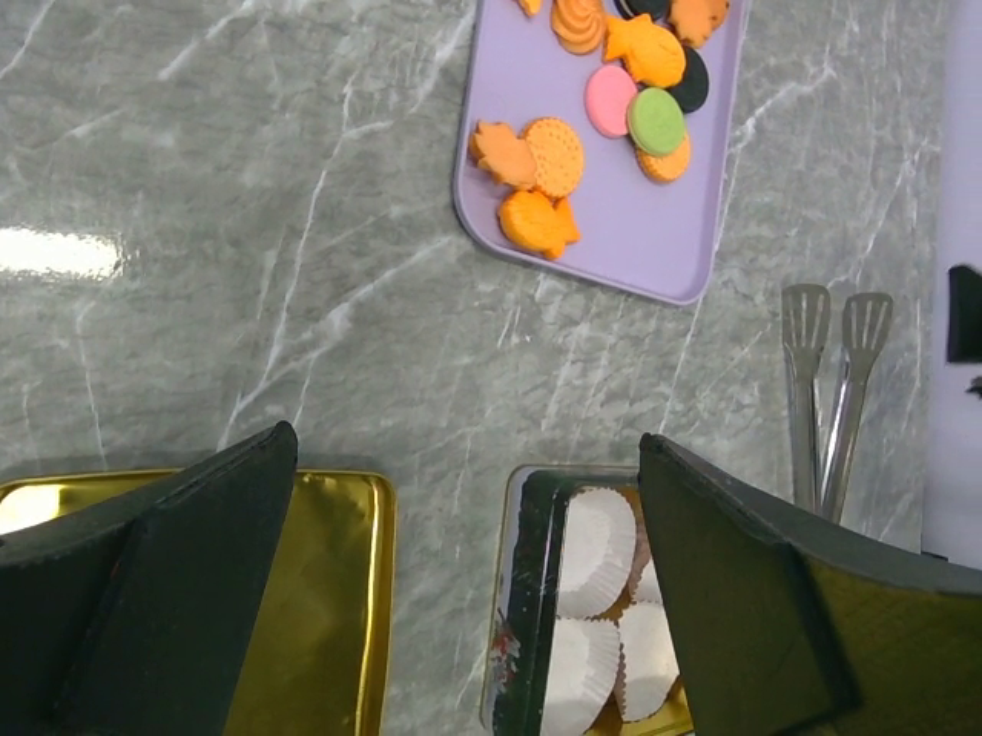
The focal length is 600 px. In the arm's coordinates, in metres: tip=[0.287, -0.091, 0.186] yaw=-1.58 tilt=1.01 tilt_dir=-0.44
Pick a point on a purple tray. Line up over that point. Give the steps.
Purple tray: at (646, 244)
Spot straight below the gripper: (282, 405)
Error right in the image ≈ 0.248 m
Error up in the image ≈ 0.108 m
Image right, in the arm's axes = (cos(yaw), sin(yaw)) = (cos(-1.58), sin(-1.58)) = (-0.009, -1.000)
Image up, in the arm's axes = (-sin(yaw), cos(yaw)) = (1.000, -0.009)
Move = error right × image right + error up × image up = 0.248 × (-0.009, -1.000) + 0.108 × (1.000, -0.009) = (0.106, -0.249) m
Goal = tip + move = (0.287, -0.091) + (0.106, -0.249) = (0.393, -0.340) m
Distance to move = √(0.106² + (-0.249)²) = 0.271 m
Lined up to begin with (within 0.02 m)? 0.271 ≥ 0.02, so no
